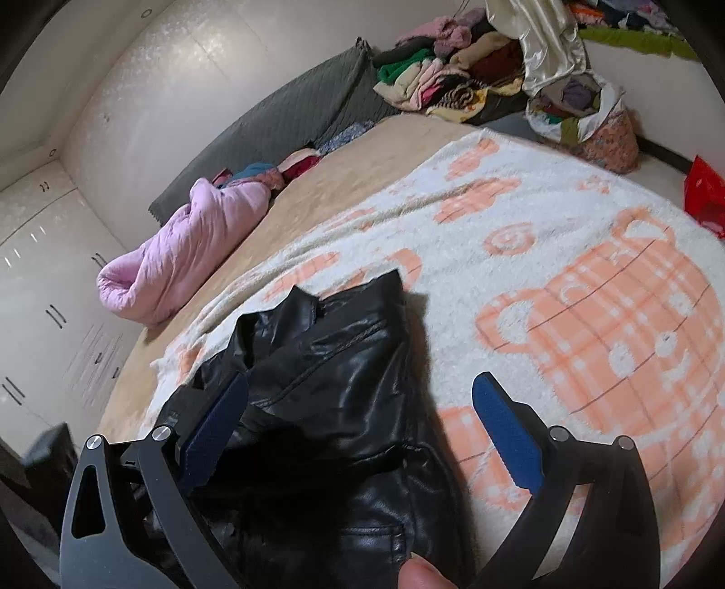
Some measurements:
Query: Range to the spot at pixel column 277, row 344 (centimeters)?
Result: roughly 34.3 centimeters
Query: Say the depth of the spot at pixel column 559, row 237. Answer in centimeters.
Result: roughly 23.8 centimeters
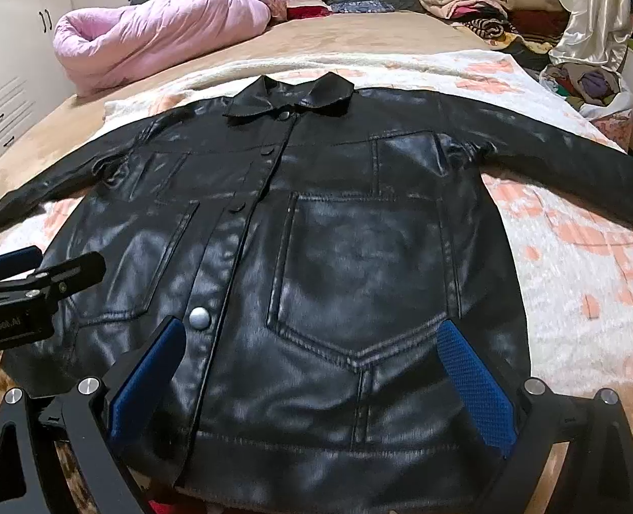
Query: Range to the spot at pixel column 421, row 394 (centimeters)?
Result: roughly 15.9 centimeters
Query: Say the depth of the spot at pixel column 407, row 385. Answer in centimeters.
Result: roughly 16.3 centimeters
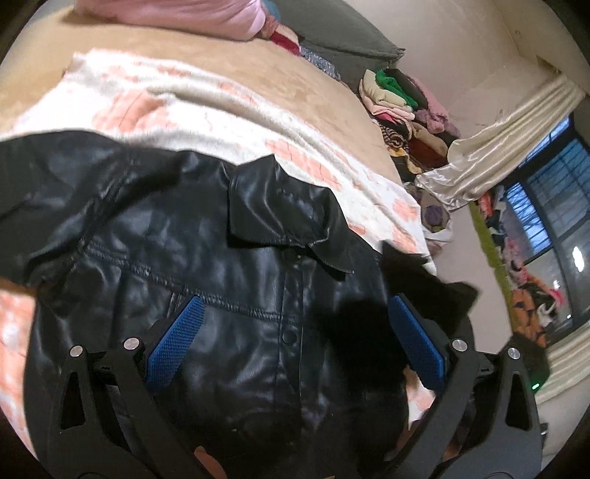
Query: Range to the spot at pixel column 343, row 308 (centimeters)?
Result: roughly 28.5 centimeters
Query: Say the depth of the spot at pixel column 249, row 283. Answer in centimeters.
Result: roughly 22.6 centimeters
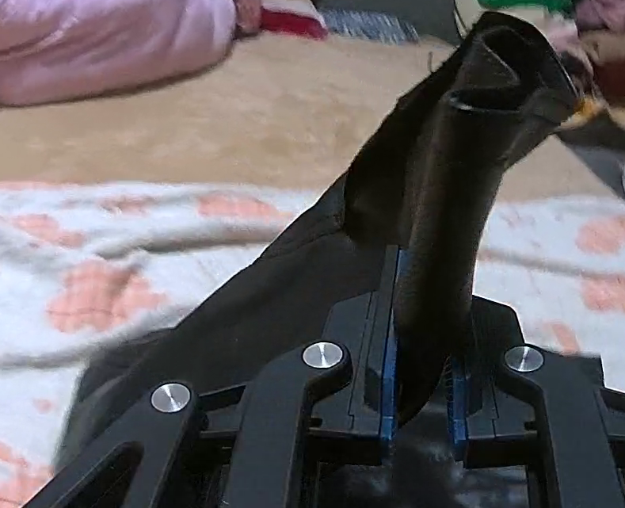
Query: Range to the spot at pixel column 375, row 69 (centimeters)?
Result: roughly 132.8 centimeters
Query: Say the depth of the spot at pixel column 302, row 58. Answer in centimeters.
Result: roughly 131.0 centimeters
